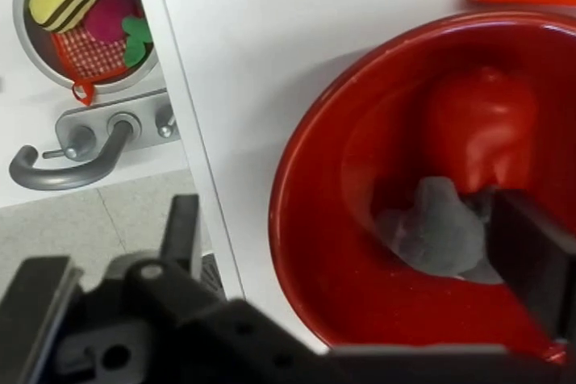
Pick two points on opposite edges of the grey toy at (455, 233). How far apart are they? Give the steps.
Actual size ≈ 3.4 cm
Edge pixels: (418, 270), (477, 213)
Apparent size = sqrt((477 - 418)^2 + (270 - 213)^2) = 82 px
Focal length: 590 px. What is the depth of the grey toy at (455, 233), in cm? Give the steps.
Distance = focal length * actual size / apparent size = 590 * 3.4 / 82 = 24.5 cm
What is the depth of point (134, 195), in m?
1.160
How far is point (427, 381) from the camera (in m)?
0.089
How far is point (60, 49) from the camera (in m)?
0.633
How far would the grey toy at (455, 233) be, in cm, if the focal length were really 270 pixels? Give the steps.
Distance = focal length * actual size / apparent size = 270 * 3.4 / 82 = 11.2 cm
